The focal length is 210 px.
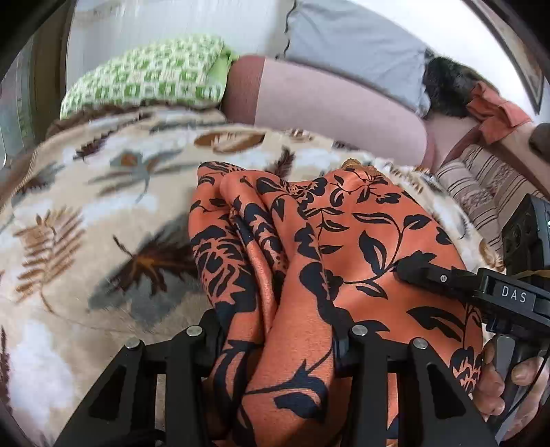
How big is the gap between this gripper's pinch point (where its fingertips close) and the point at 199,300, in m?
0.07

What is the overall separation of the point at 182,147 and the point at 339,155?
341mm

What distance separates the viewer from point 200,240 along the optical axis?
12.7cm

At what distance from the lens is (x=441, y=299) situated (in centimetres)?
12.2

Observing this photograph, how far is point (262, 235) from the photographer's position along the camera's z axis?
0.386 feet

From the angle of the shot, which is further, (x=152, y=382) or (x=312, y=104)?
(x=312, y=104)

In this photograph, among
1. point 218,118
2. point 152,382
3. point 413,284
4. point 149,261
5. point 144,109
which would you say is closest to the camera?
point 152,382

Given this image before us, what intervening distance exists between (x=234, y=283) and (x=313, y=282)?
0.125 ft

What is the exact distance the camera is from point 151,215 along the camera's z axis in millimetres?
206

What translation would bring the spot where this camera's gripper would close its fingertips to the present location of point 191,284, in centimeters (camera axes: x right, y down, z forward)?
(-6.9, 0.5, 3.6)

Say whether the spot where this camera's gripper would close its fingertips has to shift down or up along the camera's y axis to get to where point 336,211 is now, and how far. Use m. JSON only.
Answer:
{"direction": "up", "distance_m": 0.059}

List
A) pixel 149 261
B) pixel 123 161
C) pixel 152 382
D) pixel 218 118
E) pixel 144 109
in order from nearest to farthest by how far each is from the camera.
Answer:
1. pixel 152 382
2. pixel 149 261
3. pixel 123 161
4. pixel 144 109
5. pixel 218 118

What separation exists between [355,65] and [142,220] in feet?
2.44

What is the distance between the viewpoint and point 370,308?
4.93 inches

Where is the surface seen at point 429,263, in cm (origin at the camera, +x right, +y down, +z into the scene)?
(12.2, 2.1, 13.2)

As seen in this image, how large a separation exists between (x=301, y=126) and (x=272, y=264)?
0.52m

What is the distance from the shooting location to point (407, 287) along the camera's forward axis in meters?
0.14

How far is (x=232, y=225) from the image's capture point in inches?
5.22

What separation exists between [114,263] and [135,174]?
0.508 feet

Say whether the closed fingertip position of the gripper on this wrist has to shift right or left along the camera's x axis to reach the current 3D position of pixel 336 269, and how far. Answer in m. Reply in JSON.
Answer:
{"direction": "right", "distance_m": 0.046}

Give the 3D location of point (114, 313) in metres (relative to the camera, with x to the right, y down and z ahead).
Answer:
(-0.126, 0.061, 0.125)

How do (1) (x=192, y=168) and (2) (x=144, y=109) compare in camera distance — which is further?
(2) (x=144, y=109)

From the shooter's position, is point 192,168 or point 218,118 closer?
point 192,168

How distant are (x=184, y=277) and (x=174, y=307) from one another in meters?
0.03

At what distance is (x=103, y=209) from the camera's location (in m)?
0.19

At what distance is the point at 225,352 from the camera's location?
7.4cm

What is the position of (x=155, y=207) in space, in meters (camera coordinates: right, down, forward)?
(-0.137, -0.034, 0.216)
